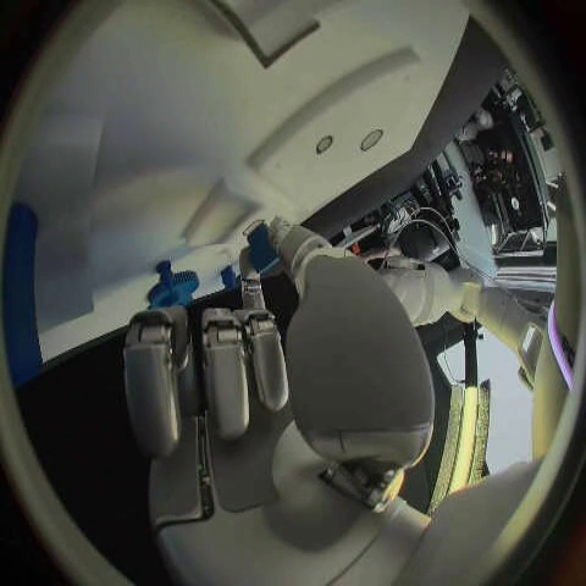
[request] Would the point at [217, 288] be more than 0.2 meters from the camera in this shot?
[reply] Yes
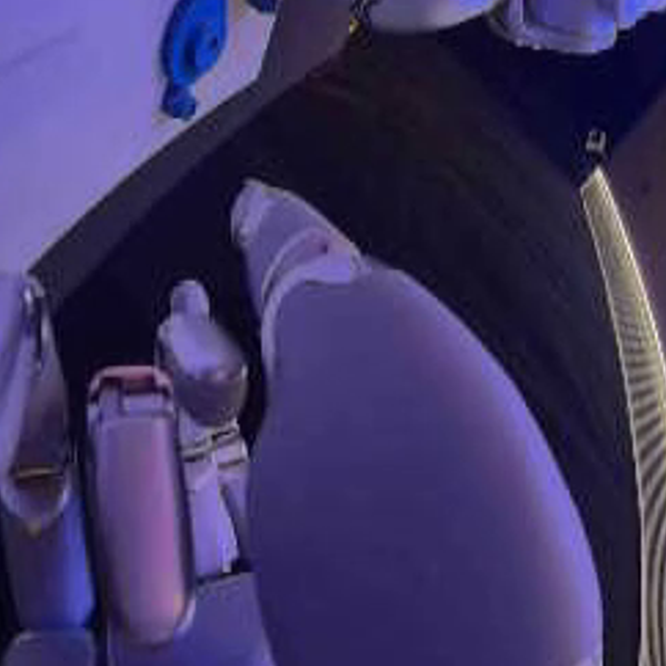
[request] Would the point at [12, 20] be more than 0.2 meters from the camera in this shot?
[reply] No
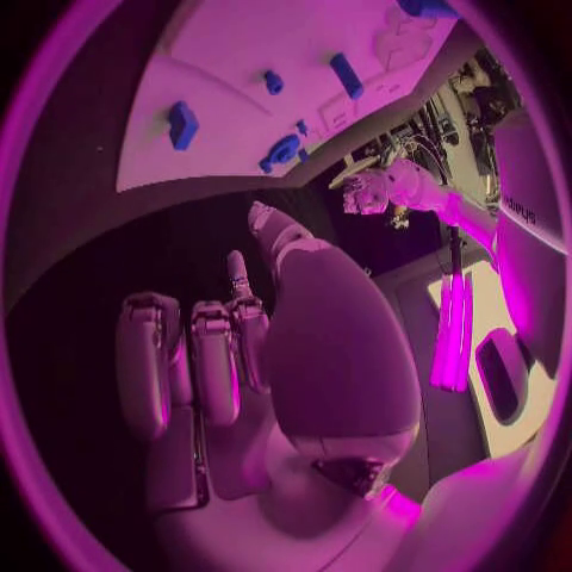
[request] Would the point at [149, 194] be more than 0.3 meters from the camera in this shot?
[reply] No
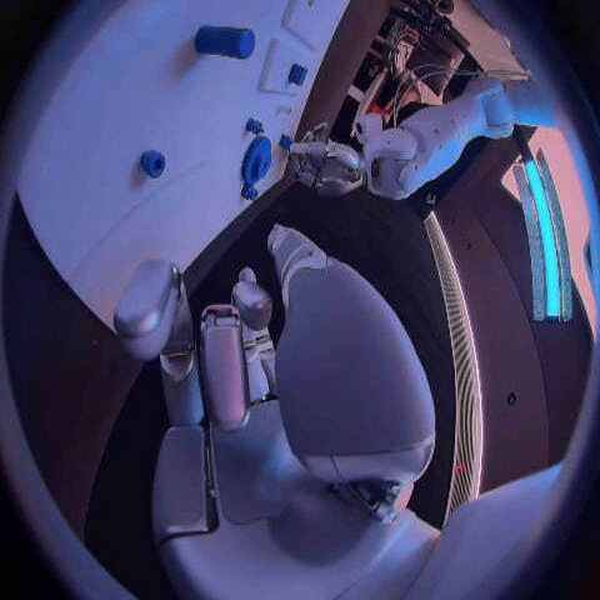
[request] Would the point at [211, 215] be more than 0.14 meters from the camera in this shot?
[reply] Yes
